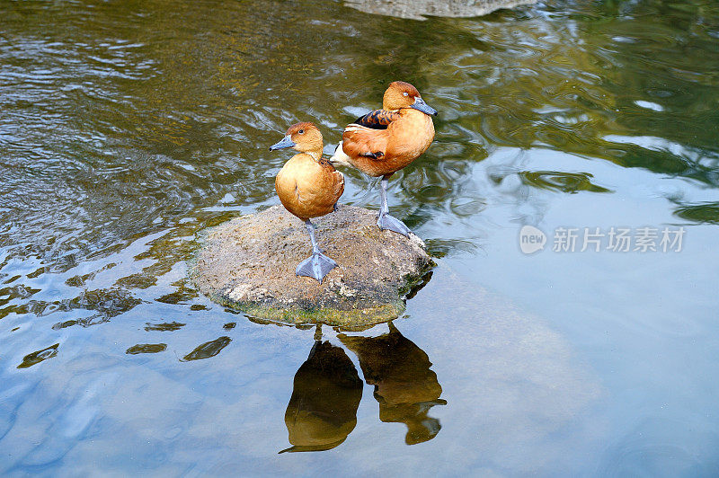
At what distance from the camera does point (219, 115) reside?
7148mm

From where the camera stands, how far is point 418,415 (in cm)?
369

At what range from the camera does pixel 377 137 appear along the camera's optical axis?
174 inches

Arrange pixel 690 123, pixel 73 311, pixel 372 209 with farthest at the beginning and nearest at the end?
pixel 690 123, pixel 372 209, pixel 73 311

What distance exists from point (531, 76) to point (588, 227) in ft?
10.1

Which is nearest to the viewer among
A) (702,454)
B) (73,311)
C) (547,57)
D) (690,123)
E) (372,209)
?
(702,454)

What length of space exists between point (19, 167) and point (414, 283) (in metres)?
4.00

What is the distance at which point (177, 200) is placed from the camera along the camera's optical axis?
5.77 meters

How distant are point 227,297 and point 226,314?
11cm

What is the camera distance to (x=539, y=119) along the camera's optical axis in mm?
7188

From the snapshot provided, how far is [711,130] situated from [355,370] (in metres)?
4.93

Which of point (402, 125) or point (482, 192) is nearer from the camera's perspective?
point (402, 125)

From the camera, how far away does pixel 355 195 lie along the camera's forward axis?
6.07 m

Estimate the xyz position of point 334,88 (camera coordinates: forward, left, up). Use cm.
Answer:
(769, 29, 176)

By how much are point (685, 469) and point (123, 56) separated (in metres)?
7.64

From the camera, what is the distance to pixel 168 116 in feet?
23.3

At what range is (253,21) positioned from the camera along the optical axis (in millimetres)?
9305

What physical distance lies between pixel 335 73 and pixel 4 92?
3.79 m

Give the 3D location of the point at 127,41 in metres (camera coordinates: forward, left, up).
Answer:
(8.69, 3.07, 2.60)

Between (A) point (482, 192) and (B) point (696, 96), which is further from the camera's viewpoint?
(B) point (696, 96)

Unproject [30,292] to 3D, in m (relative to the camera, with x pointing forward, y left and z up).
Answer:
(4.52, 2.26, -0.37)

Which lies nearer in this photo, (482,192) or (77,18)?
(482,192)

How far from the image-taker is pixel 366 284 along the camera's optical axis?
4.45 meters
